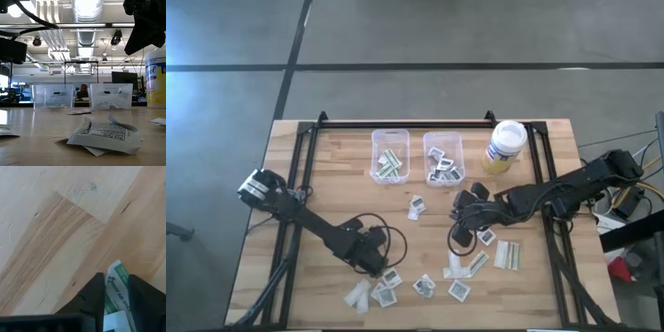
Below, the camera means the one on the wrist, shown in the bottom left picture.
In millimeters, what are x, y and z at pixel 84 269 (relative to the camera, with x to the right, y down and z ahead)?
(1, 13, 111)

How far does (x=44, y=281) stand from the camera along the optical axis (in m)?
0.117

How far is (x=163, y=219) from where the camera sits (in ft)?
0.321

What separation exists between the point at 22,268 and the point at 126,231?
0.240ft

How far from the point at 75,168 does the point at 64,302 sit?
0.285ft

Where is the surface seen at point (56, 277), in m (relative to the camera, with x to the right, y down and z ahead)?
(-0.017, 0.019, 0.115)

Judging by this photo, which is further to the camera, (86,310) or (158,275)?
(158,275)

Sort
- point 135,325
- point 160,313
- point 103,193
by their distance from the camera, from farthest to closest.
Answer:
point 103,193 > point 135,325 > point 160,313

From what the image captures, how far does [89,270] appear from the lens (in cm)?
11.0

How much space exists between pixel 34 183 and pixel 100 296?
0.273 feet

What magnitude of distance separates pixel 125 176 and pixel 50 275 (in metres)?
0.079

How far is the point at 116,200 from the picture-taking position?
0.338 ft

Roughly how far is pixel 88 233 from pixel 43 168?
5.0cm

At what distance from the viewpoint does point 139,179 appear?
3.92 inches

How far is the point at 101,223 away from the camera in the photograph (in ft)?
0.348

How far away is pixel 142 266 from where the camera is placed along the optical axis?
10.3cm

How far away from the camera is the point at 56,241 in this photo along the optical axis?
0.113 metres

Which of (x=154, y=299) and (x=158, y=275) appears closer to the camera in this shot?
(x=154, y=299)

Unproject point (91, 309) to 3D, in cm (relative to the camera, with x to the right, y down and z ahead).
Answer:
(0.3, 2.2, 6.2)

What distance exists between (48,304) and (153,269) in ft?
0.241

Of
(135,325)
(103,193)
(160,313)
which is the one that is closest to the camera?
(160,313)

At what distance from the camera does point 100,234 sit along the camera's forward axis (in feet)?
0.350

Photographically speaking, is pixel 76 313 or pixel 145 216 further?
pixel 145 216
